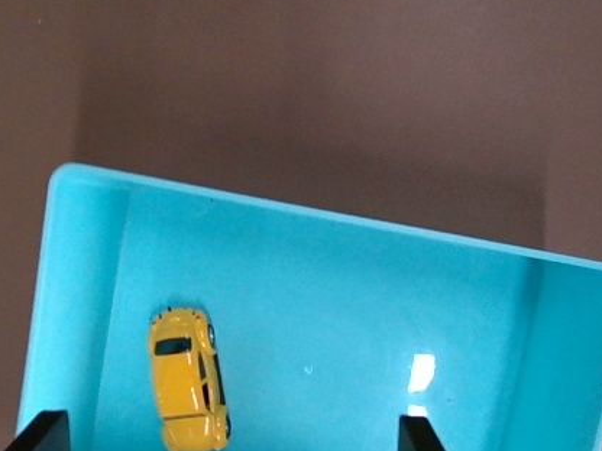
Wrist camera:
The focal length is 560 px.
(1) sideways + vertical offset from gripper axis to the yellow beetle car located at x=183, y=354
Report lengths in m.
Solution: 0.050 m left, 0.054 m down.
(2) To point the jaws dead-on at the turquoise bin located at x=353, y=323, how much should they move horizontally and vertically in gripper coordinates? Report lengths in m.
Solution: 0.069 m right, 0.039 m down.
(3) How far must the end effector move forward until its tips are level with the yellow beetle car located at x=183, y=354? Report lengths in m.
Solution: Roughly 0.211 m.
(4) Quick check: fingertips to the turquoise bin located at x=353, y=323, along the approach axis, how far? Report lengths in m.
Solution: Roughly 0.234 m.
